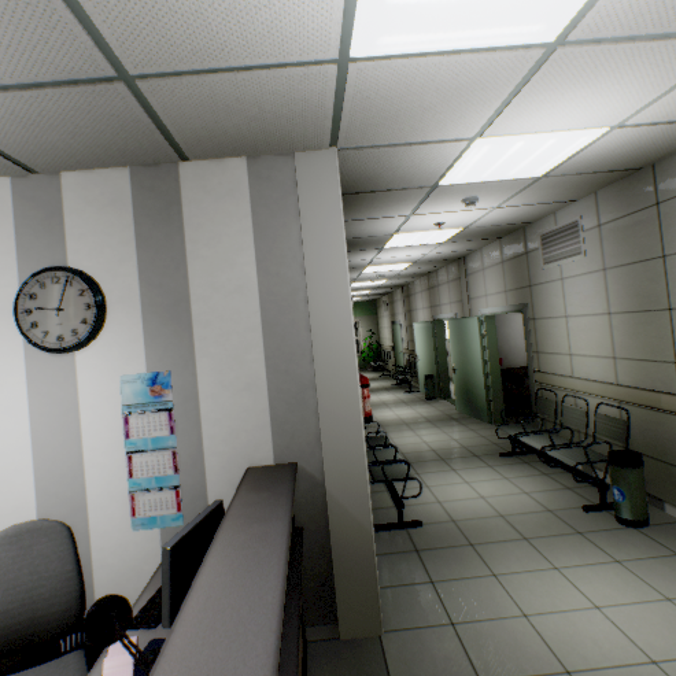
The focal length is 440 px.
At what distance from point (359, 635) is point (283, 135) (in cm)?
330

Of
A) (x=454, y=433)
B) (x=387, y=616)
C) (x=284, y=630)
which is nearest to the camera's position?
(x=284, y=630)

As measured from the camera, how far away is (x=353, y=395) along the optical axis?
118 inches

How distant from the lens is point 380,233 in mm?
5897

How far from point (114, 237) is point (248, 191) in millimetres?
967

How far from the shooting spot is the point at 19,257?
2.86 meters

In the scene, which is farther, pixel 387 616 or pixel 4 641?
pixel 387 616

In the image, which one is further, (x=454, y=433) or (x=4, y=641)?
(x=454, y=433)

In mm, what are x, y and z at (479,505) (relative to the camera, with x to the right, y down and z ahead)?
(1532, 1817, 4942)

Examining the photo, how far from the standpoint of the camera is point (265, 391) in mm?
2984

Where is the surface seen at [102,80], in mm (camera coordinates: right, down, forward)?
(-1089, -1191, 1934)

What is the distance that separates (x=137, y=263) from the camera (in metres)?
2.91

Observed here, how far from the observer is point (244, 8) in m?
1.59

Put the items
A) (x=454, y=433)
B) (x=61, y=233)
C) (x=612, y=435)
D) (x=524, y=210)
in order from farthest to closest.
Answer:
(x=454, y=433), (x=524, y=210), (x=612, y=435), (x=61, y=233)

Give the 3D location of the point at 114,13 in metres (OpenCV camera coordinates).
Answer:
(-0.82, -1.20, 1.53)

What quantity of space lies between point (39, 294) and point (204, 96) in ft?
5.71

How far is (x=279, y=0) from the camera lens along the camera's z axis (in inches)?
61.8

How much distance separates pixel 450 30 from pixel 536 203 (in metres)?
3.79

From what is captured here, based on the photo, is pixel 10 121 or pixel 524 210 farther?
pixel 524 210

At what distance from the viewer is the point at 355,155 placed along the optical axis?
123 inches

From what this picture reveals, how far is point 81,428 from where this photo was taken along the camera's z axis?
2.91 meters

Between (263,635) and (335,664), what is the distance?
6.28ft

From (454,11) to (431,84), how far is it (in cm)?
53
